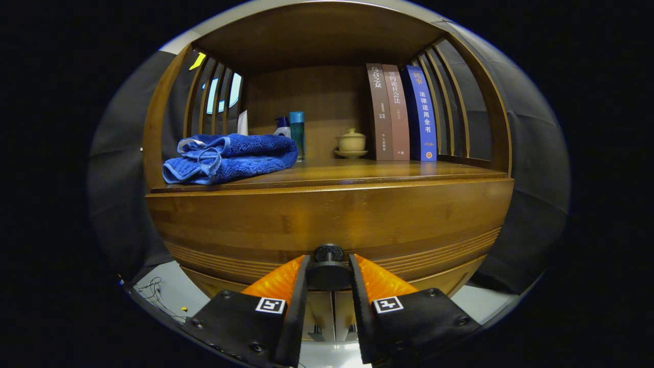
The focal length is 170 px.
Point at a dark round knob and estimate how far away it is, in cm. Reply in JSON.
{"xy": [328, 266], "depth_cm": 10.9}
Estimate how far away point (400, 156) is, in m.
0.319
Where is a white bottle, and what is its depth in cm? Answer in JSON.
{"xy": [282, 127], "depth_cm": 39.7}
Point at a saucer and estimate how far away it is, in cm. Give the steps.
Position in the image: (351, 155)
Edge pixels: (336, 153), (364, 154)
Size in pixels = √((364 − 336)² + (154 − 153)²) = 28 px
True size ≈ 6.8 cm
Depth = focal length × true size / size in pixels = 170 × 6.8 / 28 = 41.3 cm
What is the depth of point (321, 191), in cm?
13.8
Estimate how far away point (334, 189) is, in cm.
13.8
